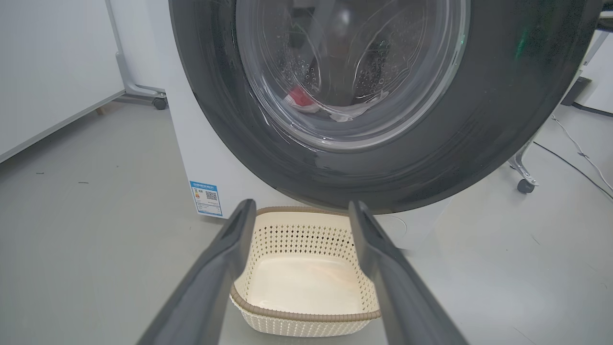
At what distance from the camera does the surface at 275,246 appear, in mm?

around 535 millimeters

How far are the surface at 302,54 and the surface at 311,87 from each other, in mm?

around 58 millimeters

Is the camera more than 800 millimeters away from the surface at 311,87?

no

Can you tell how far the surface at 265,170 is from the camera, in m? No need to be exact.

around 0.41 meters

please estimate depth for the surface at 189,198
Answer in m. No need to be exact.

around 0.68 meters

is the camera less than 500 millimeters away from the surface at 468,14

yes

